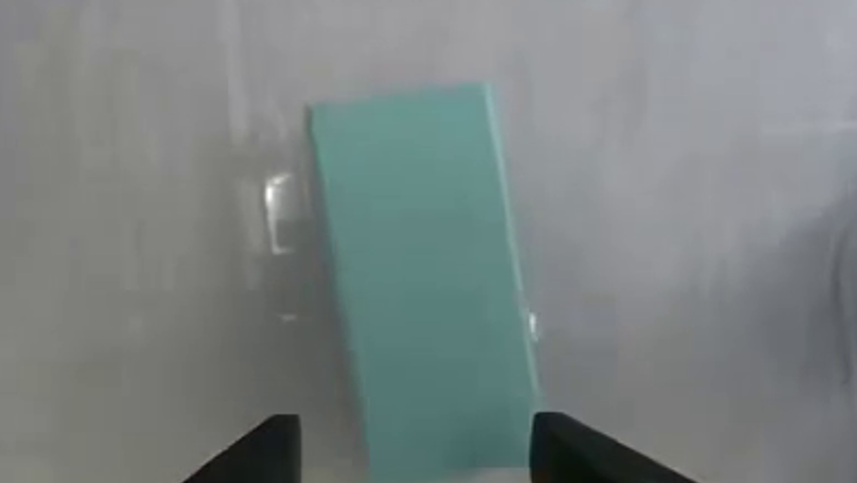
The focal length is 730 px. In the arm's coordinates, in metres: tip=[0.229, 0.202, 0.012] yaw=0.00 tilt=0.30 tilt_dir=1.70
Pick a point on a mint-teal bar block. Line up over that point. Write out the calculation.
Mint-teal bar block: pixel (415, 280)
Where the gripper would land: (434, 448)
Offset right in the picture ≈ -0.004 m
Offset up in the picture ≈ 0.027 m
Picture right, in the arm's axes = (cos(yaw), sin(yaw)) = (cos(0.00), sin(0.00)) = (1.000, 0.000)
Picture up, in the arm's axes = (-sin(yaw), cos(yaw)) = (0.000, 1.000)
Move = offset right × picture right + offset up × picture up = -0.004 × (1.000, 0.000) + 0.027 × (0.000, 1.000) = (-0.004, 0.027) m
New position = tip + move = (0.229, 0.202) + (-0.004, 0.027) = (0.225, 0.229) m
Length of the move = √((-0.004)² + 0.027²) = 0.027 m
Lined up to begin with (within 0.02 m)? 0.027 ≥ 0.02, so no
